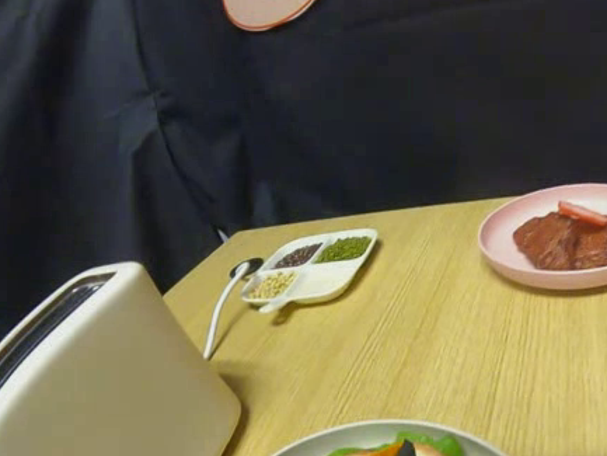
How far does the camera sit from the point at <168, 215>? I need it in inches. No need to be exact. It's roughly 43 inches from the lens.
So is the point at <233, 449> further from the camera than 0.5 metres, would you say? no
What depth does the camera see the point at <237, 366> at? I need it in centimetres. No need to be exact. Roughly 45 centimetres from the viewpoint.
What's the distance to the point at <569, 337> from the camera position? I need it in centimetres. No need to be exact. 30 centimetres from the camera.
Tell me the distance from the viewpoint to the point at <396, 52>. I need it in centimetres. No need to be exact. It's about 72 centimetres away.
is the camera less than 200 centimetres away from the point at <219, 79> yes
